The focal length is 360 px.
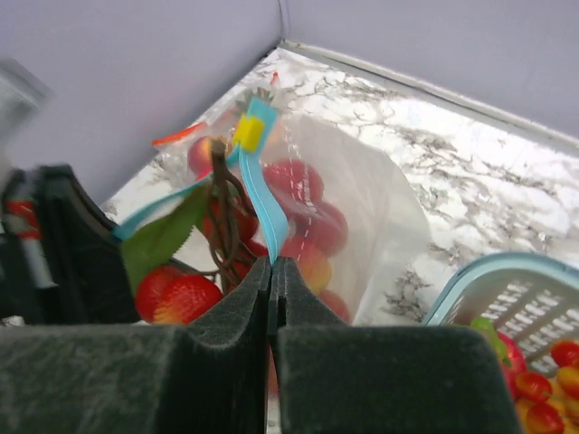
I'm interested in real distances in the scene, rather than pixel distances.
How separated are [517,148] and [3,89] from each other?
1.955 feet

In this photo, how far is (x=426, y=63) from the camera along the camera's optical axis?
60.4cm

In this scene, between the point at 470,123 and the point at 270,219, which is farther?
the point at 470,123

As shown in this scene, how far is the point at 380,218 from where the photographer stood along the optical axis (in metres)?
0.50

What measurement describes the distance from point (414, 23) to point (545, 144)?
10.76 inches

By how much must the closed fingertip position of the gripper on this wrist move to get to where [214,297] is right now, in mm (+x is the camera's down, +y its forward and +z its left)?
(24, 44, 35)

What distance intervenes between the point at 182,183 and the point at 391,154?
0.35 m

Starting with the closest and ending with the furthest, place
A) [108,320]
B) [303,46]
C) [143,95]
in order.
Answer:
[108,320], [143,95], [303,46]

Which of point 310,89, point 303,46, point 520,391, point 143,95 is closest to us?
point 520,391

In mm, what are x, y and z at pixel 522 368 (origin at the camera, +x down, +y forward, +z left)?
(138, 323, -212)

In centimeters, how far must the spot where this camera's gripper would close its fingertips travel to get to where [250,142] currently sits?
6.0

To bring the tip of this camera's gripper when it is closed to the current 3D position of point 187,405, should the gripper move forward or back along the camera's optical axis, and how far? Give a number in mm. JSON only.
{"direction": "back", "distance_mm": 116}

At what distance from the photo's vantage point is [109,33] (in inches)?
20.56

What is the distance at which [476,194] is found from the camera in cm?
49.9

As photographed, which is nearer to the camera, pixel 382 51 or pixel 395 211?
pixel 395 211

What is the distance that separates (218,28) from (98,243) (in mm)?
586

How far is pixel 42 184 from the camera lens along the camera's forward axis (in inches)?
7.25

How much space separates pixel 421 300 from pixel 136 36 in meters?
0.57

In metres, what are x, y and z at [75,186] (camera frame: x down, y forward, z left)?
(-0.019, 0.207, 0.126)

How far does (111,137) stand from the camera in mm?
609

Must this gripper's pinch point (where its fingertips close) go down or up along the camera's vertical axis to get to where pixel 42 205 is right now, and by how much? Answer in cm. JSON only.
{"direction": "up", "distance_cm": 2.5}

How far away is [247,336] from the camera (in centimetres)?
7.1

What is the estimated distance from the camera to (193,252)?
52.8 centimetres

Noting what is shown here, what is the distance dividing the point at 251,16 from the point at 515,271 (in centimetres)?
66.2

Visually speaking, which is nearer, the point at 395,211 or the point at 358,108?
the point at 395,211

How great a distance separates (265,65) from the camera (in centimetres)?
73.4

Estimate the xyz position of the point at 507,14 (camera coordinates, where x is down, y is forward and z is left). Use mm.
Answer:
(-268, 464, -286)
